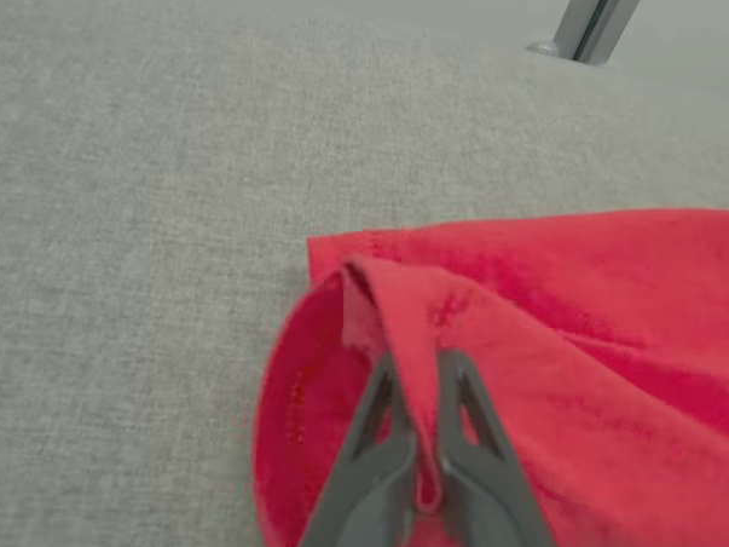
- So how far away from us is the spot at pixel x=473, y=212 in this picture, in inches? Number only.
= 7.9
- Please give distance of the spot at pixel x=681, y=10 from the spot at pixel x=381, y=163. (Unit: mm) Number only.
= 528
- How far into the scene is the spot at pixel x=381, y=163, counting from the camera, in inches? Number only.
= 8.4
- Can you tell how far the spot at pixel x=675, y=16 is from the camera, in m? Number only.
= 0.579
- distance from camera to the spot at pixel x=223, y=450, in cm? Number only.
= 13.2
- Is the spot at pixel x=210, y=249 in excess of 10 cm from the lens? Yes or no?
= yes
